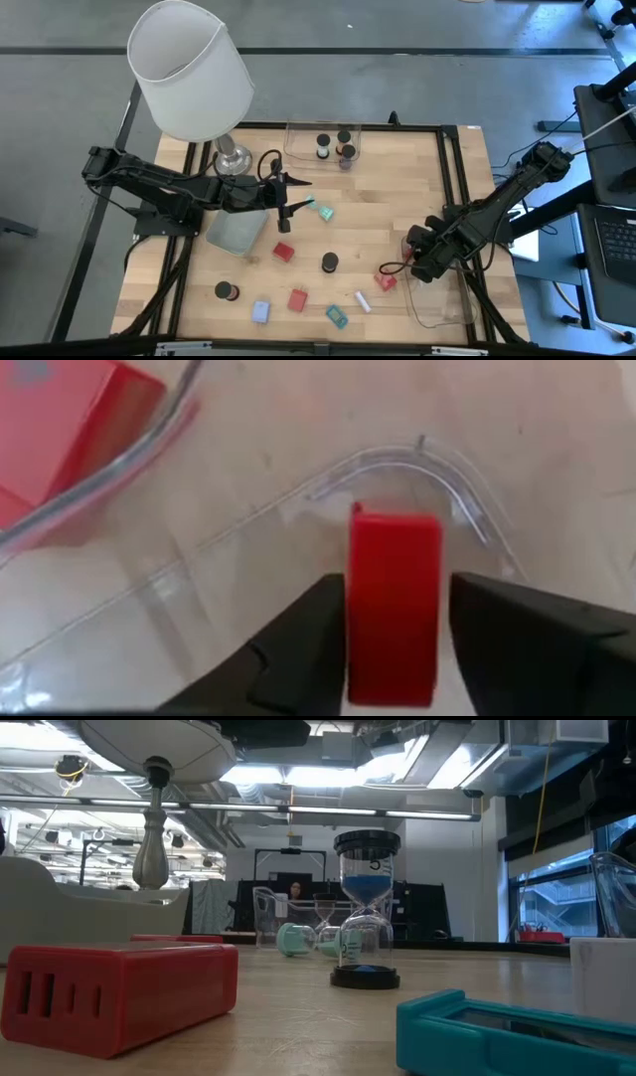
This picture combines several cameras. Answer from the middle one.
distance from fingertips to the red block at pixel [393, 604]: 0.015 meters
